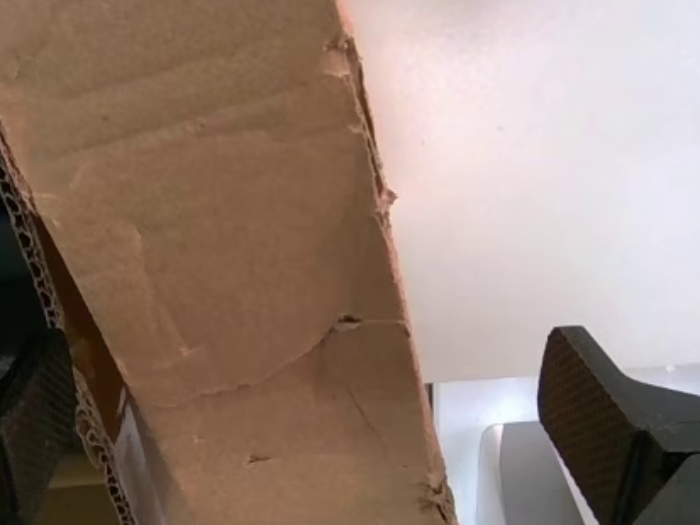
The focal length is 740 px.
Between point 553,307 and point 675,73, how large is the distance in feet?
0.467

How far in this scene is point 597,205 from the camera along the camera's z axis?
42.9 centimetres

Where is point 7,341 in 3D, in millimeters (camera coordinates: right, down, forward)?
(-191, 44, 388)

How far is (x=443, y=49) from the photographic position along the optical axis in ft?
1.249

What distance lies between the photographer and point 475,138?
404 mm

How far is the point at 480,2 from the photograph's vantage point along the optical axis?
0.371 metres

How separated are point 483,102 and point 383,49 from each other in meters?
0.059

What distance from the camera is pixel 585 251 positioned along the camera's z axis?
44.3cm

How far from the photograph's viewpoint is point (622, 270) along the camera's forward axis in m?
0.451

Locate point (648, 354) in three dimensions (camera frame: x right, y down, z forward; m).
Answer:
(0.182, 0.058, 0.483)

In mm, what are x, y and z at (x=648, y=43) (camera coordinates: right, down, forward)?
(142, -106, 387)

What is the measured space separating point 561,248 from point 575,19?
0.412ft

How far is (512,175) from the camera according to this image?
0.416m

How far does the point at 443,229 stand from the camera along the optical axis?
43.0cm

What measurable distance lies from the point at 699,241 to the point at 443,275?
142 mm

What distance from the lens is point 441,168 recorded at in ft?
1.348
